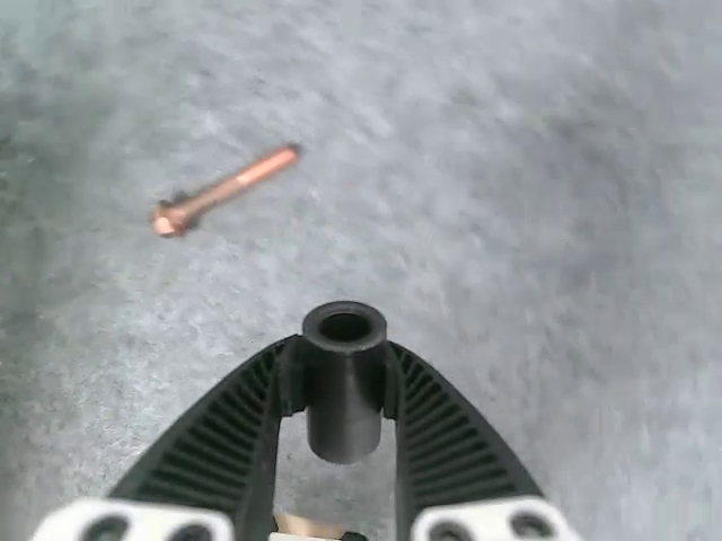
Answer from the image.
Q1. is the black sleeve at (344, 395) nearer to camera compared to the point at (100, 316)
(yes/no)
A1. Yes.

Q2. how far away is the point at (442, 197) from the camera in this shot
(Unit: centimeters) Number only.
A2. 26.0

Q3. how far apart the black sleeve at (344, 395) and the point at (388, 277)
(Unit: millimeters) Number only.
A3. 148

